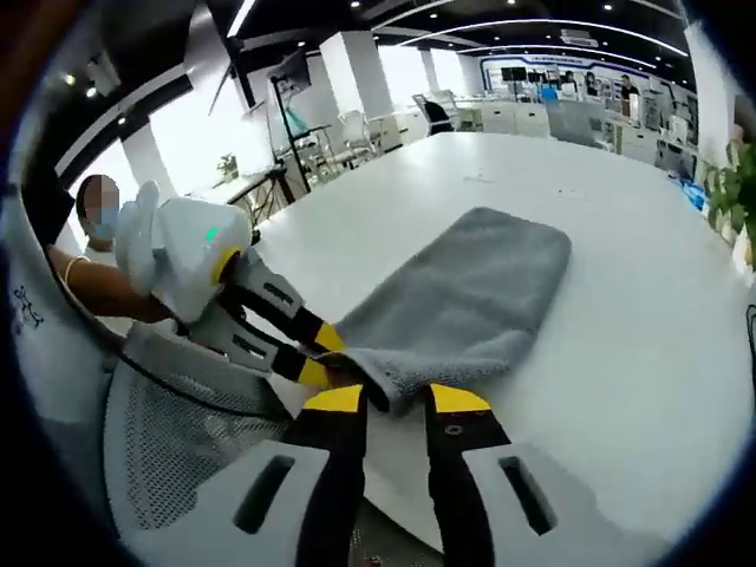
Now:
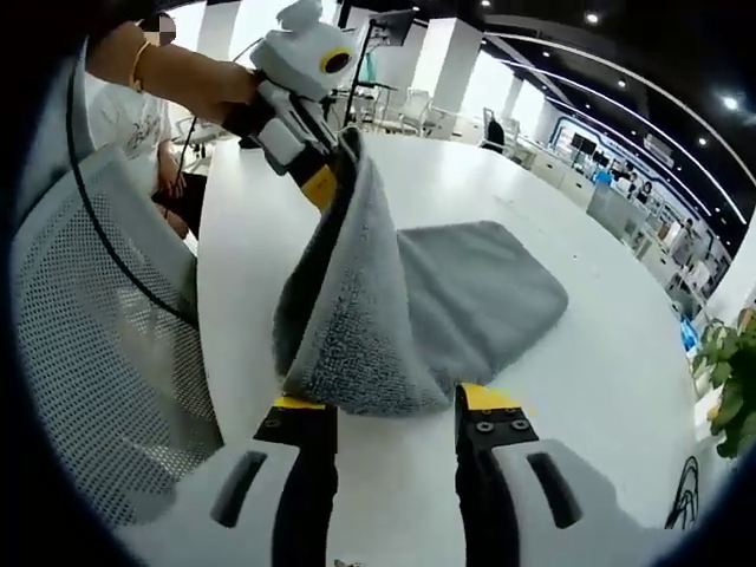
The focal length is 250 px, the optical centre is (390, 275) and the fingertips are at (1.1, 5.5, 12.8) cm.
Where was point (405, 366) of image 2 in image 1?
[462, 364]
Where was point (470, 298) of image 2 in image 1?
[486, 287]
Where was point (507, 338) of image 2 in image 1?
[530, 303]
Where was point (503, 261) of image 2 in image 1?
[501, 238]
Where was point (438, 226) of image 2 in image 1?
[433, 241]
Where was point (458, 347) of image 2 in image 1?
[495, 332]
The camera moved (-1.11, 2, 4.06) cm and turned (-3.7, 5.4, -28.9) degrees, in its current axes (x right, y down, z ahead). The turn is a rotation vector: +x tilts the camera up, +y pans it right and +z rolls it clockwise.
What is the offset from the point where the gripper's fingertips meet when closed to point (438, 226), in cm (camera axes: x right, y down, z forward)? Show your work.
Same point in image 1: (433, 241)
Lens distortion: too large to triangulate
Estimated depth: about 32.6 cm
Right of the camera: about 6.5 cm
Down from the camera: about -6.6 cm
Offset = (right, down, depth) - fingertips = (6.5, -6.6, 32.6) - (1.1, 5.5, 12.8) = (5.4, -12.1, 19.8) cm
Between the fingers? no
